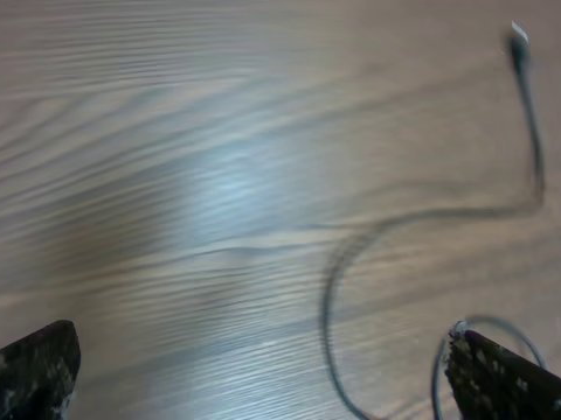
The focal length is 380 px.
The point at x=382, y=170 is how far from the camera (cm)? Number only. 32.0
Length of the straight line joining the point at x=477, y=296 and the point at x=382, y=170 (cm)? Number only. 14.6
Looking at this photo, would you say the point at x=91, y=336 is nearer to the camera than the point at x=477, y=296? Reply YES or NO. YES
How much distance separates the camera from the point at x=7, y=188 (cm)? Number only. 24.6
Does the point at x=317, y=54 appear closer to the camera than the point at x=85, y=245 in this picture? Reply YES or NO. NO
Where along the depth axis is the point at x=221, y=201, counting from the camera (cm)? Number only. 28.4
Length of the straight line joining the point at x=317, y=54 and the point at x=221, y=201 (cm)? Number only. 14.1
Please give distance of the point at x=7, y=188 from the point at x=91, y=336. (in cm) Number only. 11.5
